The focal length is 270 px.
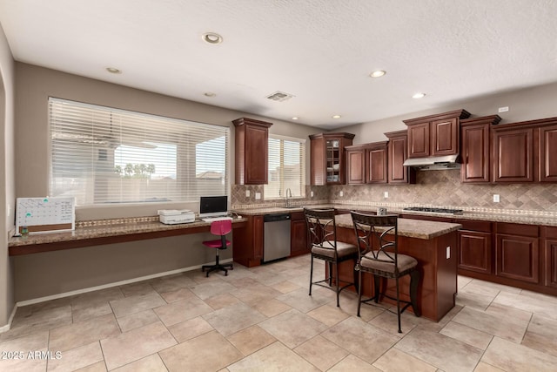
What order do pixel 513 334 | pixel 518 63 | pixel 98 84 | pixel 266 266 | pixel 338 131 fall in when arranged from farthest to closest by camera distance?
pixel 338 131 > pixel 266 266 > pixel 98 84 > pixel 518 63 > pixel 513 334

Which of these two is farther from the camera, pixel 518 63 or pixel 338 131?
pixel 338 131

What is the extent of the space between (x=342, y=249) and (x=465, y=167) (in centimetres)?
266

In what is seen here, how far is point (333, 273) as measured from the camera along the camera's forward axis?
12.0 feet

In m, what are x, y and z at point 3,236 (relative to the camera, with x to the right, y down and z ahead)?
(-2.59, 0.47, 2.51)

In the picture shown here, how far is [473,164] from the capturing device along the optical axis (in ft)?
13.5

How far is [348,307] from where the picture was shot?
9.94ft

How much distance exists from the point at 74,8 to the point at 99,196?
91.1 inches

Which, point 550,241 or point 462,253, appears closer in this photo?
point 550,241

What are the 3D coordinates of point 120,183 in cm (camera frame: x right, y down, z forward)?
(-227, -4, 383)

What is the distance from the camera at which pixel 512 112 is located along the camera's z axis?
4.04 metres

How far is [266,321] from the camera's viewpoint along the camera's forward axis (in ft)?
9.01

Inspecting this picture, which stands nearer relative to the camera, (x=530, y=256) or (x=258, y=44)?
(x=258, y=44)

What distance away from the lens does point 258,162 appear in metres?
4.97

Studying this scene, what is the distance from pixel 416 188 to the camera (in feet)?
17.0

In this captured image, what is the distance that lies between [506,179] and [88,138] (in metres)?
5.85

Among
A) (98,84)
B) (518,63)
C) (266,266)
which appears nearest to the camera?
(518,63)

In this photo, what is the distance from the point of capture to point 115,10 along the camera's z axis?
219 centimetres

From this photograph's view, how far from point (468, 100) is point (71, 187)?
6.05 meters

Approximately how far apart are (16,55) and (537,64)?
19.4ft

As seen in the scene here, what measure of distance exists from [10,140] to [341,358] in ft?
12.9

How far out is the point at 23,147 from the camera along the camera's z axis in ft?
10.3

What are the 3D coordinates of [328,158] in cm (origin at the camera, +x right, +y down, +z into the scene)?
(115, -64, 613)
